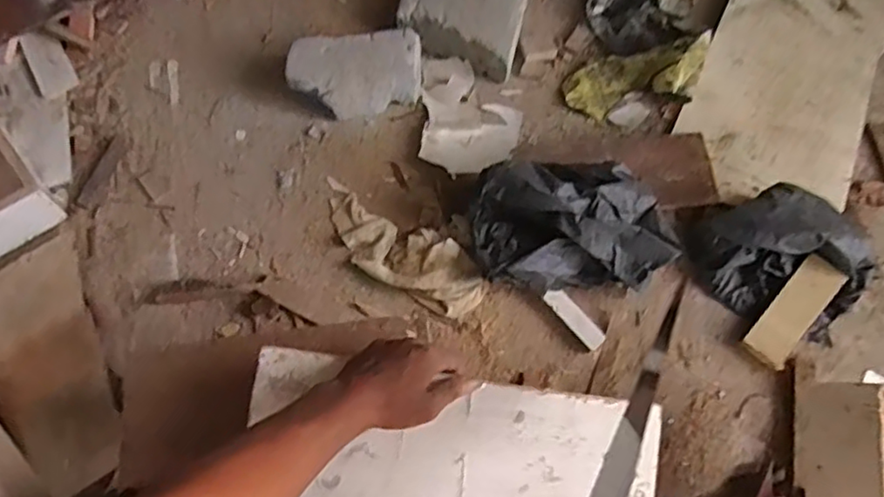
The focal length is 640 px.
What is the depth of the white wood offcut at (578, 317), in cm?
90.1
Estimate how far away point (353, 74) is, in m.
1.00
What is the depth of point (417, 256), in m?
0.92
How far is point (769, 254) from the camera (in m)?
0.86
